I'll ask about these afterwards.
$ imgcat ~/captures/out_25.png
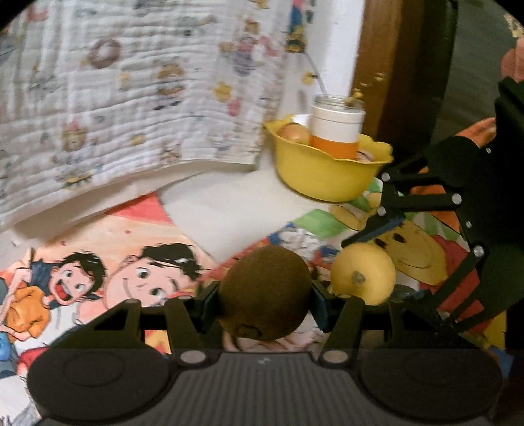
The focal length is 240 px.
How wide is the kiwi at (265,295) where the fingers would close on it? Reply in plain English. Maybe 0.052 metres.
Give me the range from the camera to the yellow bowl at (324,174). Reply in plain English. I'd estimate 0.334 metres.
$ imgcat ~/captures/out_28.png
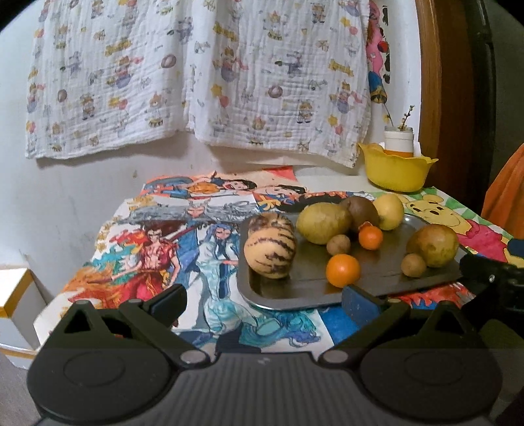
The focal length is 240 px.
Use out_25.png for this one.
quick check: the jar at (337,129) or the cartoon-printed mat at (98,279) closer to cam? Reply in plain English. Pretty sure it's the cartoon-printed mat.
